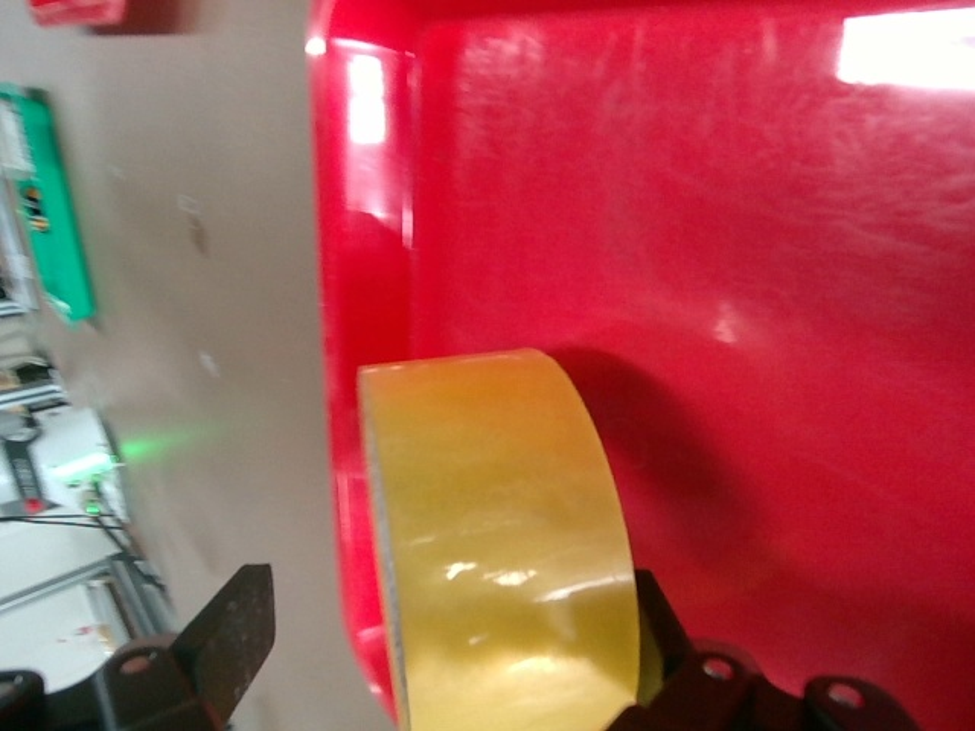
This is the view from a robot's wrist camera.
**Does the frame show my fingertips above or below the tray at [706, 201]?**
below

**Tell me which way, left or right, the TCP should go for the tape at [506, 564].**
right

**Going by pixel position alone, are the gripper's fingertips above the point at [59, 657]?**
yes

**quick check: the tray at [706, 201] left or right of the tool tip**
right

